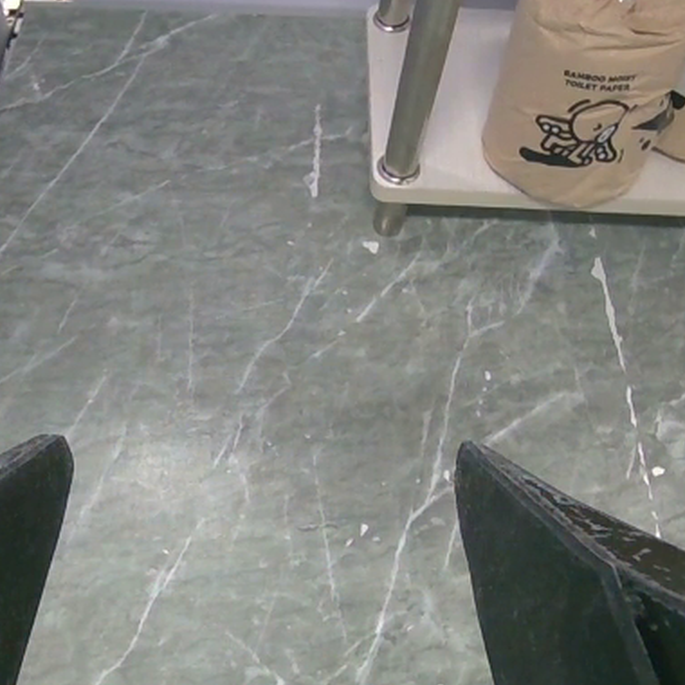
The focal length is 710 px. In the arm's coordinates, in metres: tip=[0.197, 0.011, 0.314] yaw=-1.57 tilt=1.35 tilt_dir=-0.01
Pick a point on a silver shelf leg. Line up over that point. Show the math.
Silver shelf leg: pixel (437, 24)
Going straight down, the gripper lands at: (270, 638)
Offset right in the picture ~ 0.081 m
Offset up in the picture ~ 0.301 m
Picture right, in the arm's axes = (cos(yaw), sin(yaw)) = (cos(-1.57), sin(-1.57)) = (0.001, -1.000)
Picture up, in the arm's axes = (-sin(yaw), cos(yaw)) = (1.000, 0.001)
Move = offset right * picture right + offset up * picture up = 0.081 * (0.001, -1.000) + 0.301 * (1.000, 0.001) = (0.301, -0.081) m
Goal = tip + move = (0.197, 0.011) + (0.301, -0.081) = (0.498, -0.070) m
Length of the move = sqrt(0.301**2 + (-0.081)**2) = 0.312 m
Lined up before moving (within 0.02 m)? 0.312 >= 0.02, so no
